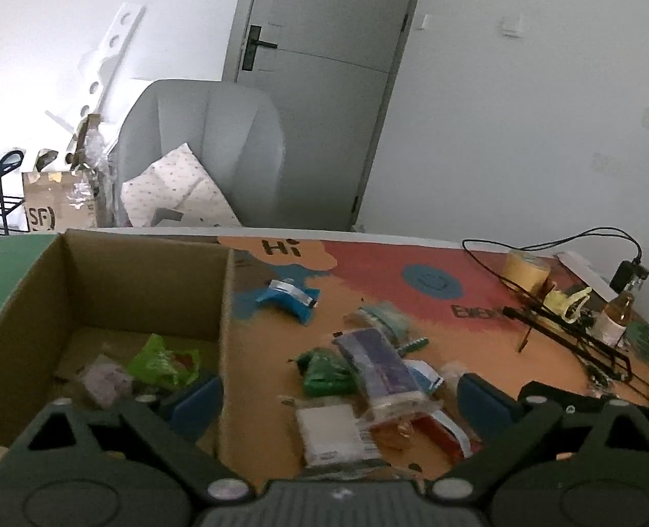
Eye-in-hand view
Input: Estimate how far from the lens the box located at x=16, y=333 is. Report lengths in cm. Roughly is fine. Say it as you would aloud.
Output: nineteen centimetres
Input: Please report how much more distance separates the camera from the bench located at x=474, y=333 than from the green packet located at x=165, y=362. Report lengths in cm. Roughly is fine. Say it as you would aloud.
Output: eighteen centimetres
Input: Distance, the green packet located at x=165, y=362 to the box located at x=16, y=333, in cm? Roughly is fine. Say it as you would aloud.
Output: twelve centimetres
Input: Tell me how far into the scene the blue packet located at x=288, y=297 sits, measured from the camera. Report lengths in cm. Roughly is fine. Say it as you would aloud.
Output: forty centimetres
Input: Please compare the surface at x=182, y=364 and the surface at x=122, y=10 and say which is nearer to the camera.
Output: the surface at x=182, y=364
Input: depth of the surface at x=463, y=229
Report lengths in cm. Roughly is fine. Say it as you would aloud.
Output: one hundred thirty-six centimetres
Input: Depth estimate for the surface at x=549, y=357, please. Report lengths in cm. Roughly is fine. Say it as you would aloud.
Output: forty-three centimetres
